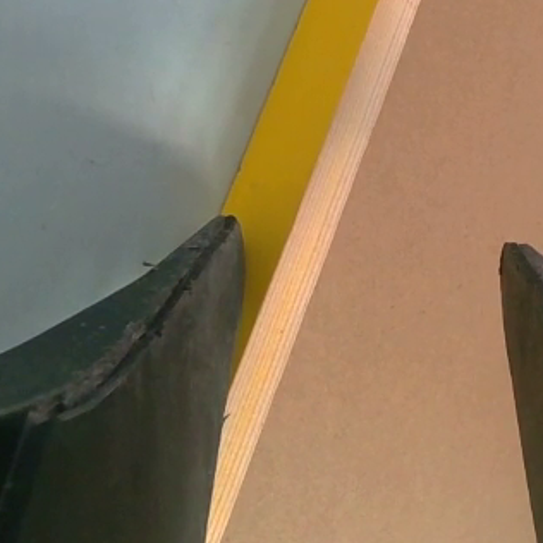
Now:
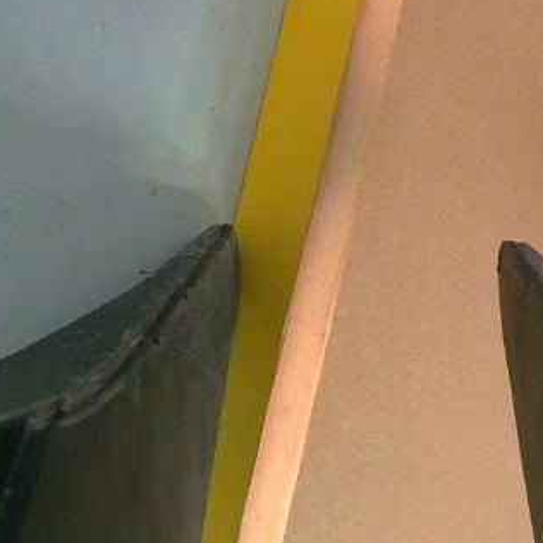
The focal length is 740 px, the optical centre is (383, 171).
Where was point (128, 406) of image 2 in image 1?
on the gripper
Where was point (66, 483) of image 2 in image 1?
on the gripper
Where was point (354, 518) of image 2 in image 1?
out of view
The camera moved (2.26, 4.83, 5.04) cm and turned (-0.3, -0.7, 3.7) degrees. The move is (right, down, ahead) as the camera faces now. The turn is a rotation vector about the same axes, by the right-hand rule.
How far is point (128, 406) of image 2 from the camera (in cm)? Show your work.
Match in image 1: it moves with the camera, so can't triangulate
Estimated depth ≈ 8.1 cm
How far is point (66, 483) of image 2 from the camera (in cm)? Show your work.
Match in image 1: it moves with the camera, so can't triangulate
Estimated depth ≈ 6.5 cm
